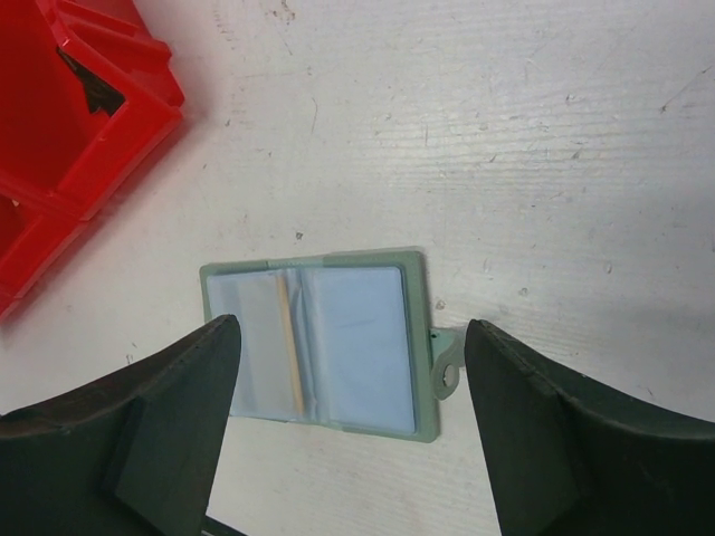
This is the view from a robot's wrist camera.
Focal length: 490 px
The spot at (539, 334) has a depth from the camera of 23.1 cm.
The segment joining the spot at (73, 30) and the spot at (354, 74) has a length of 14.9 cm.
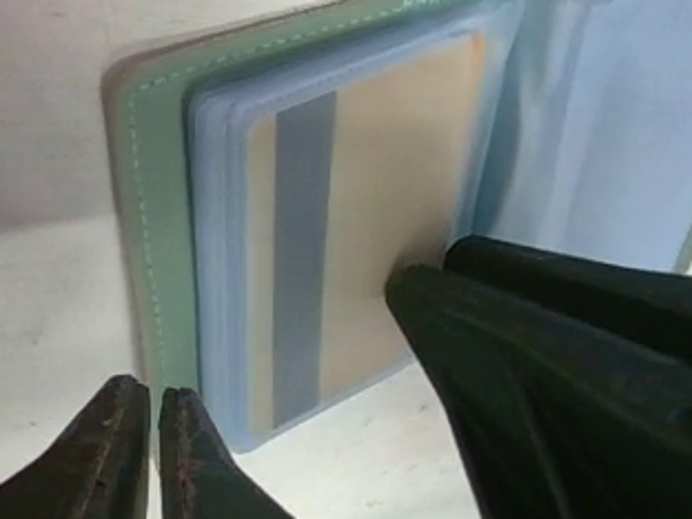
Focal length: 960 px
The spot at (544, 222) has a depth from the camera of 23.8 cm.
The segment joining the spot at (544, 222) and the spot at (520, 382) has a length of 6.3 cm.
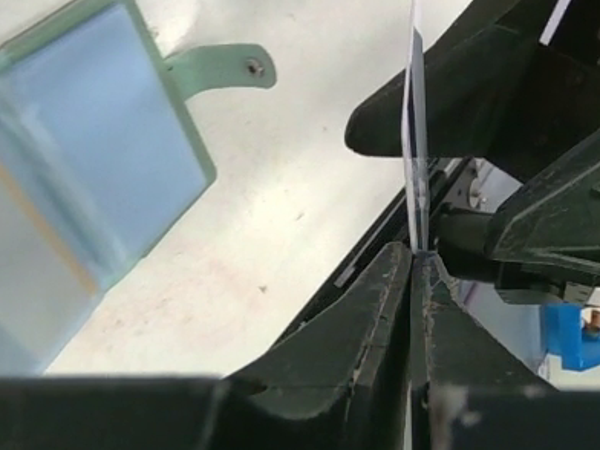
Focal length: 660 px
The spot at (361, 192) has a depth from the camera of 47.2 cm.
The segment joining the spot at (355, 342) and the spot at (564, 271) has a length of 43.6 cm.
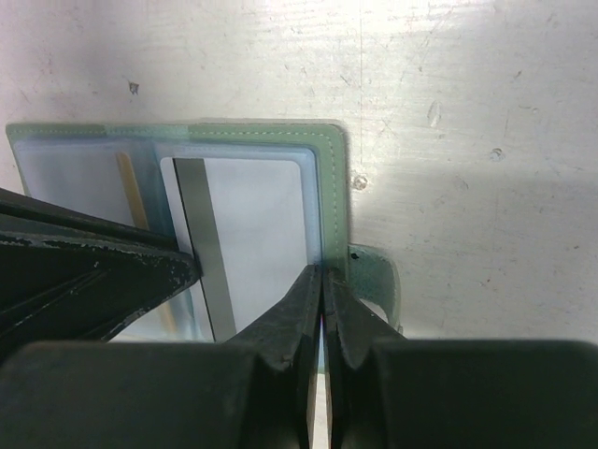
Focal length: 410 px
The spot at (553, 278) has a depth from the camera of 12.0 cm.
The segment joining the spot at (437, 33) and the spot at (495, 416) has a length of 10.7 cm.
